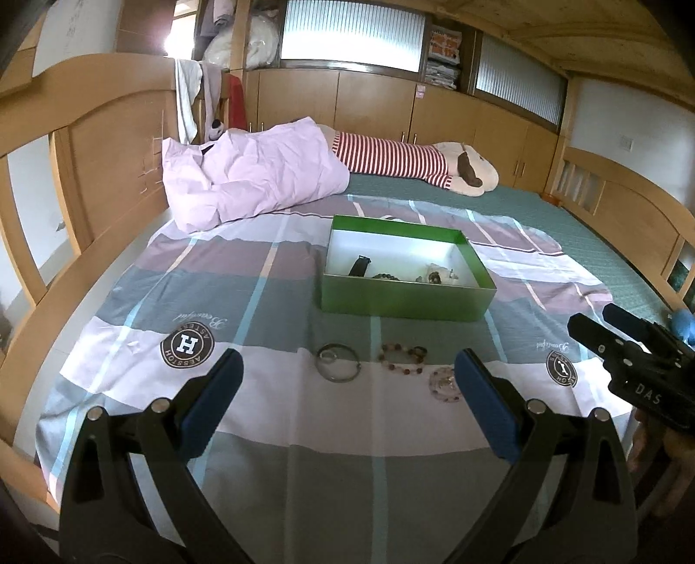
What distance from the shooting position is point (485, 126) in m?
1.165

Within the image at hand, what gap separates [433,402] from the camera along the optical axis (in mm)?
293

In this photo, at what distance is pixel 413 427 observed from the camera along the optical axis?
0.265 meters

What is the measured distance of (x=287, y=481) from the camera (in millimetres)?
200

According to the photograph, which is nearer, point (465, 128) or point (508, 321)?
point (508, 321)

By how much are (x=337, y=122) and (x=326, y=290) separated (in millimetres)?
1082

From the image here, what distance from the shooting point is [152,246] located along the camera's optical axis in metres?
0.484

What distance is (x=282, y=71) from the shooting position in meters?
0.962

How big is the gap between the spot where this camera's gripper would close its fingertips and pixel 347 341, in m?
0.241

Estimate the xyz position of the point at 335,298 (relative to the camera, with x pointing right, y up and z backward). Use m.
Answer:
(-0.018, -0.033, -0.389)

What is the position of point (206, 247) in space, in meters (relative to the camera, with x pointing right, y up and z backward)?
(-0.301, 0.062, -0.513)

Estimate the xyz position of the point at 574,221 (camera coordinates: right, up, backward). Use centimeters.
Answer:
(129.6, 31.4, -109.5)

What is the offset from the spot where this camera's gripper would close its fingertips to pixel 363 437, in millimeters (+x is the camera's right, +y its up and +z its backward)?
(17, -141, -122)

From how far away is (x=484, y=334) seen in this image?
392 millimetres

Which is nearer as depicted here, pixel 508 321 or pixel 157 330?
pixel 157 330

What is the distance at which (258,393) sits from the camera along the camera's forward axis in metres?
0.281

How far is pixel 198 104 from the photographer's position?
64.1 cm

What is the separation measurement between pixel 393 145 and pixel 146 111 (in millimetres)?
963

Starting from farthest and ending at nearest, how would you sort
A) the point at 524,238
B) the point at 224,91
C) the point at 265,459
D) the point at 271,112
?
the point at 271,112 → the point at 224,91 → the point at 524,238 → the point at 265,459

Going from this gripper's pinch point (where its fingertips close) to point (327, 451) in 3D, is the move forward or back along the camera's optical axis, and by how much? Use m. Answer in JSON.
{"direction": "forward", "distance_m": 0.104}

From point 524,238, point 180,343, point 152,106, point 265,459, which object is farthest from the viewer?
point 524,238

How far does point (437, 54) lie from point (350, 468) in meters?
1.820

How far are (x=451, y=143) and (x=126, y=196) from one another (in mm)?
1269

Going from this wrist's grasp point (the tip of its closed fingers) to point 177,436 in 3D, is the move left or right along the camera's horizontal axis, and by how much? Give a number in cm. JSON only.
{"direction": "left", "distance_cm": 5.1}

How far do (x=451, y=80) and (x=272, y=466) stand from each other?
1.839 m

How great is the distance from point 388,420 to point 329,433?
70 mm

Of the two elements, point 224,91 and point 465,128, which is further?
point 465,128
